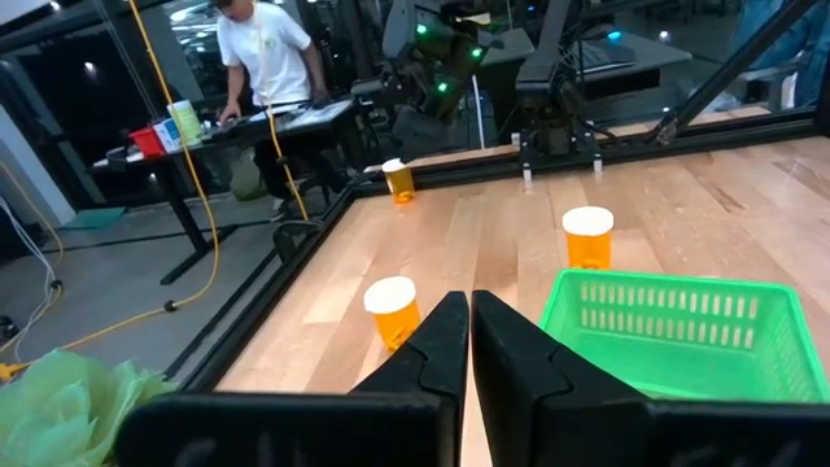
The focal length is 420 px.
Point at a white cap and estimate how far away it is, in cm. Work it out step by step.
Position in the image: (589, 219)
Endpoints: (562, 221), (612, 221)
Span in the image = 612 − 562 = 50 px
True span ≈ 4.5 cm
Distance = focal length × true span / span in the image = 420 × 4.5 / 50 = 37.8 cm
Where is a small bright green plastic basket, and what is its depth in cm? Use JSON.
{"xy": [698, 337], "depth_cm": 31.8}
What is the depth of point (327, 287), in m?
0.52
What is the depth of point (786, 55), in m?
1.12
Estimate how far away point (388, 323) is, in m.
0.36
